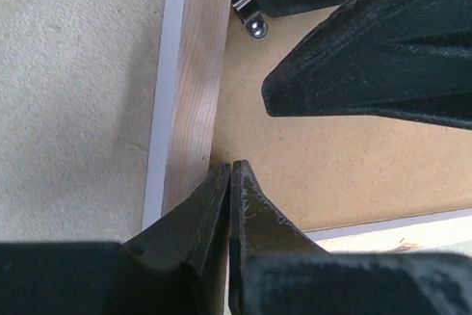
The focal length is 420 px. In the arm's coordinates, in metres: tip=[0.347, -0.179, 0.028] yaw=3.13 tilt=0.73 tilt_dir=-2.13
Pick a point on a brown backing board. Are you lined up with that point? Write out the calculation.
Brown backing board: pixel (352, 170)
Where the gripper would land if lowered vertically: (219, 157)
Gap right in the picture ≈ 0.064 m
Gap up in the picture ≈ -0.016 m
Picture right, in the arm's axes = (cos(yaw), sin(yaw)) = (cos(3.13), sin(3.13)) = (-1.000, 0.012)
Picture up, in the arm's axes = (-sin(yaw), cos(yaw)) = (-0.012, -1.000)
Move = gap right × picture right + gap up × picture up = 0.064 × (-1.000, 0.012) + (-0.016) × (-0.012, -1.000) = (-0.064, 0.017) m
Goal = tip + move = (0.347, -0.179) + (-0.064, 0.017) = (0.283, -0.162) m
Length of the move = √((-0.064)² + 0.017²) = 0.066 m
Lined up (within 0.02 m)? 0.066 ≥ 0.02, so no
